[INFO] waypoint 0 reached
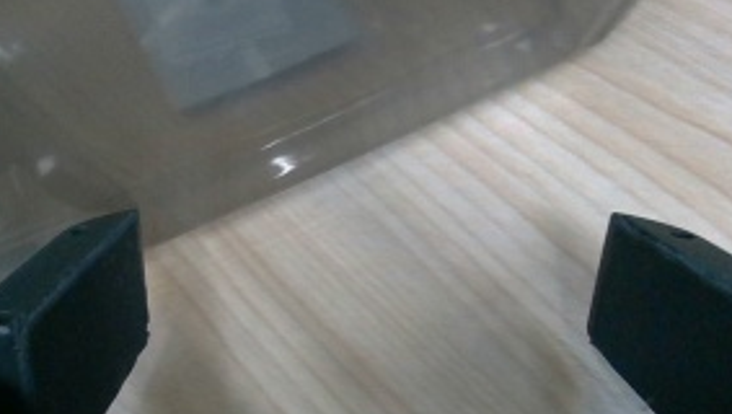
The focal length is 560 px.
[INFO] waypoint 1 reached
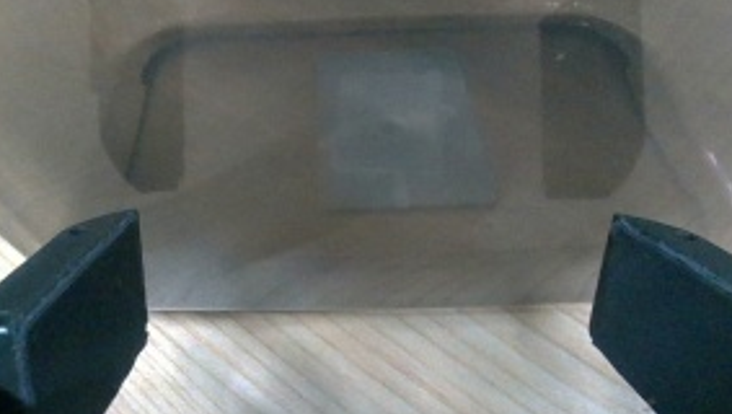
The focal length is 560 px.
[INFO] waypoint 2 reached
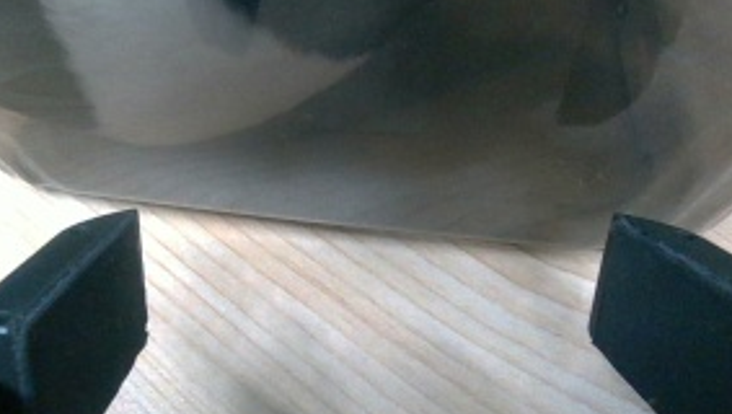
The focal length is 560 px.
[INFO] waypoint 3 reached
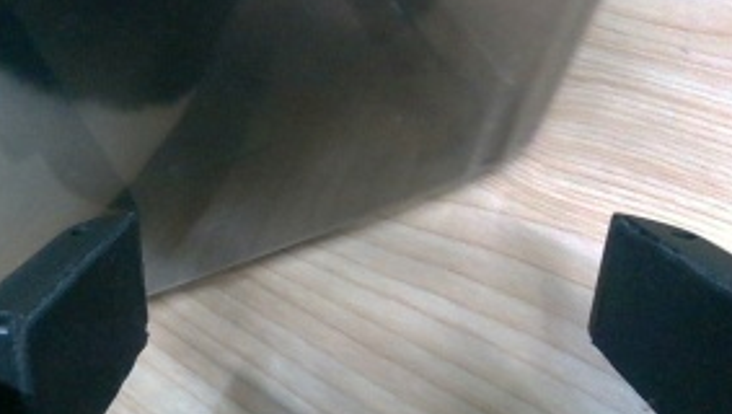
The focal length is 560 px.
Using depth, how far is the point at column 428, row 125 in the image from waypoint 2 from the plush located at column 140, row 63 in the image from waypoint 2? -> Approximately 0.043 metres.
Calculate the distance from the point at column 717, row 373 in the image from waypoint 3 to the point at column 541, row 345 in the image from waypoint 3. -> They're about 0.050 metres apart.
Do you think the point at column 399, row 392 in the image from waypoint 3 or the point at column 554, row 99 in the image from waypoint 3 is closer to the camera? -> That would be the point at column 399, row 392 in the image from waypoint 3.
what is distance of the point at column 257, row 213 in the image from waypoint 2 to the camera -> 0.138 metres, roughly.
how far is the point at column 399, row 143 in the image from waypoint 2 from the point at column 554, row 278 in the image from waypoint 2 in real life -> Straight line: 0.069 metres.
